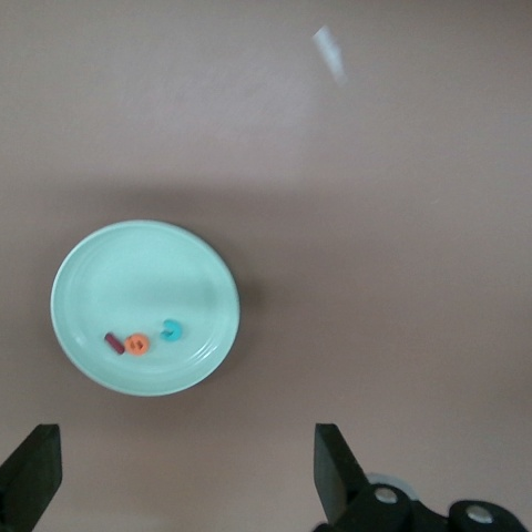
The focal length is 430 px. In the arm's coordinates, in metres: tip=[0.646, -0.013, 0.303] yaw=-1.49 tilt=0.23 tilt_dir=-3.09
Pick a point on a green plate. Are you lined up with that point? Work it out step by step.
Green plate: at (134, 267)
Going straight down, the gripper lands at: (207, 237)
Gap right in the picture: about -0.079 m
Gap up in the picture: about -0.029 m
Picture right, in the arm's axes = (cos(yaw), sin(yaw)) = (cos(-1.49), sin(-1.49)) = (0.081, -0.997)
Picture up, in the arm's axes = (-sin(yaw), cos(yaw)) = (0.997, 0.081)
Move = gap right * picture right + gap up * picture up = -0.079 * (0.081, -0.997) + (-0.029) * (0.997, 0.081) = (-0.035, 0.076) m
Target = tip + move = (0.646, -0.013) + (-0.035, 0.076) = (0.611, 0.063) m
Length of the move = sqrt((-0.035)^2 + 0.076^2) = 0.084 m
Lined up (within 0.02 m)? 0.084 >= 0.02, so no
